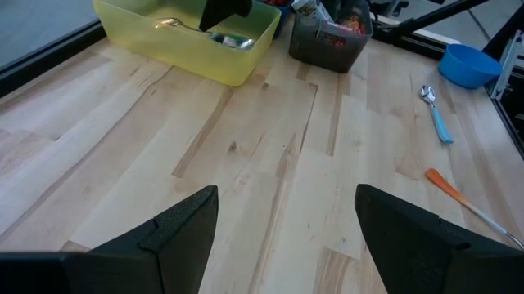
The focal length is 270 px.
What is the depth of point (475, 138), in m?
0.450
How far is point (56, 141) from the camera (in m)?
0.289
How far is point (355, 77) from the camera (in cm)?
50.4
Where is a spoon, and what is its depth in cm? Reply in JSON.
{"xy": [426, 91], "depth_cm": 51.0}
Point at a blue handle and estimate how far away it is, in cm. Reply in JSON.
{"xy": [444, 135], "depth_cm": 42.2}
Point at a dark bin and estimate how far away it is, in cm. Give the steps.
Position in the image: (312, 50)
Endpoints: (294, 25), (367, 40)
Apparent size = sqrt((367 - 294)**2 + (40 - 25)**2) = 75 px
Actual size ~ 12.9 cm
Depth = focal length * actual size / apparent size = 270 * 12.9 / 75 = 46.4 cm
